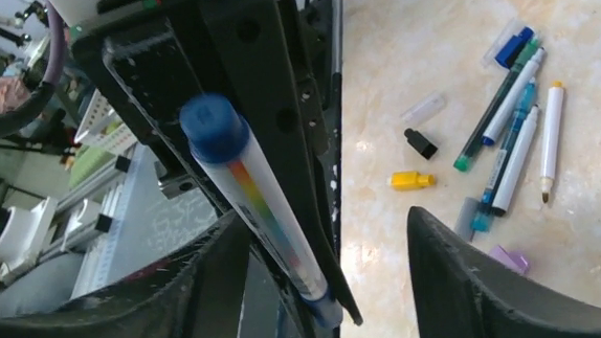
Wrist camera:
How far from the camera would you say the white marker at (528, 131) is (centimeters)? Number only.
=> 31
whats the distance gripper tips -> the blue-capped pen at (481, 224)
In centimeters, please. Number only.
=> 19
Which way to the white marker at (528, 131) from the tool tip, left or right?
=> right
